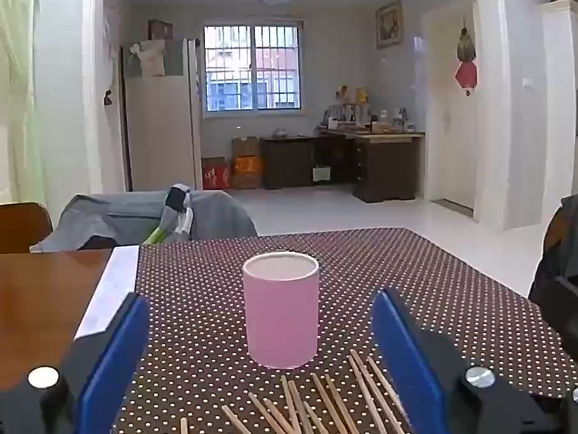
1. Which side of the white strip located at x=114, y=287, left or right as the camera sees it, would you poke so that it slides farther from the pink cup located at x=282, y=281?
right
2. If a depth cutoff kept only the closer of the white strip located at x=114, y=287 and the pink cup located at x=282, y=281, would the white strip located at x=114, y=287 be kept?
no
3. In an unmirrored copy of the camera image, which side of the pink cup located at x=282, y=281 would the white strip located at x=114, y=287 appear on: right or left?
left
